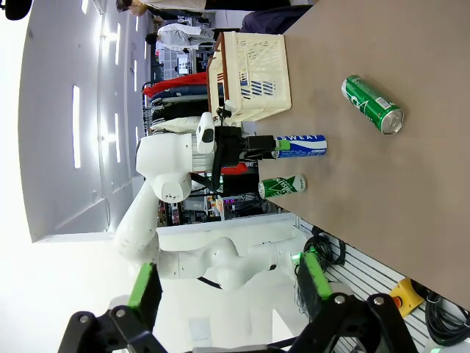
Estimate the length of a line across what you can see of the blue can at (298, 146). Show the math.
Actual span: about 5.1 cm
Endpoints: (298, 135), (299, 157)
Apparent span = sqrt((299 - 298)^2 + (157 - 135)^2) = 22 px
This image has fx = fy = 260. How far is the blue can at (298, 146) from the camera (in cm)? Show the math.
Distance = focal length * actual span / apparent span = 260 * 5.1 / 22 = 60.3 cm
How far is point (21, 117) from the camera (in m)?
1.670
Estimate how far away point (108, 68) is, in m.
4.299
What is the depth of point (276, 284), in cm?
206.6
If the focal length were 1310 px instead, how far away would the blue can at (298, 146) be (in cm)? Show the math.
Distance = focal length * actual span / apparent span = 1310 * 5.1 / 22 = 303.7 cm
